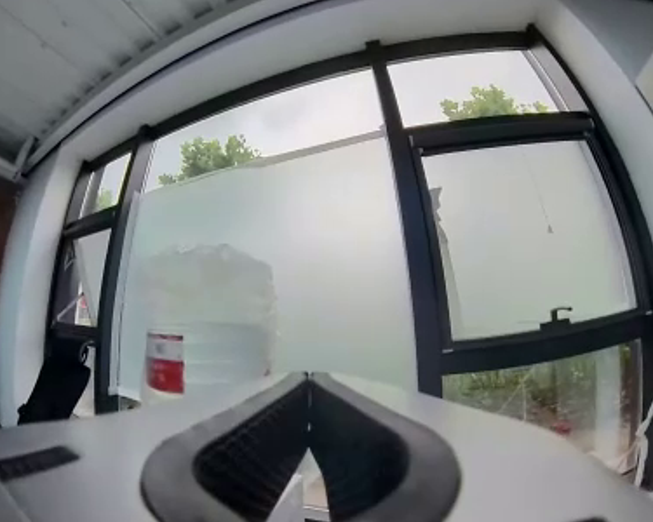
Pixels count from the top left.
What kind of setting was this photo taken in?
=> It is indoors, facing large dark-framed windows with frosted panes.
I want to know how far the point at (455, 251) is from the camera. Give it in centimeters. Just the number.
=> 86
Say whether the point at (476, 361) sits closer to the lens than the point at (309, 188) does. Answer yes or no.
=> Yes.
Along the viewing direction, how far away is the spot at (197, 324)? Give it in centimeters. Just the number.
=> 39
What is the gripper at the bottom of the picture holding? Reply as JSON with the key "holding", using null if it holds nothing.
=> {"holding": null}
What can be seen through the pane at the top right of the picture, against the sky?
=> Green leafy treetop
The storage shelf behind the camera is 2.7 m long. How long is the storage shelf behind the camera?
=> 2.7 m
